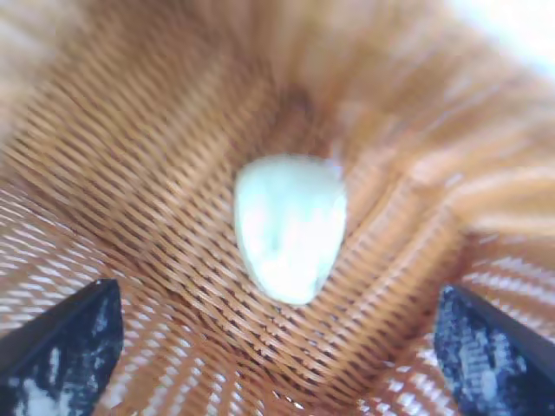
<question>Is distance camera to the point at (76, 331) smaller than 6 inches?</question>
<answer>yes</answer>
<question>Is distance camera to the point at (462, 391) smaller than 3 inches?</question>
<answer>no</answer>
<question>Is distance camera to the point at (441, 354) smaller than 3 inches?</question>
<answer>no</answer>
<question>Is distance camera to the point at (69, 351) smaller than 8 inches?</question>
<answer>yes</answer>
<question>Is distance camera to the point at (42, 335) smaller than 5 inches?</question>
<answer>yes</answer>
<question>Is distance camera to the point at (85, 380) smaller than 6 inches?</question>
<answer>yes</answer>
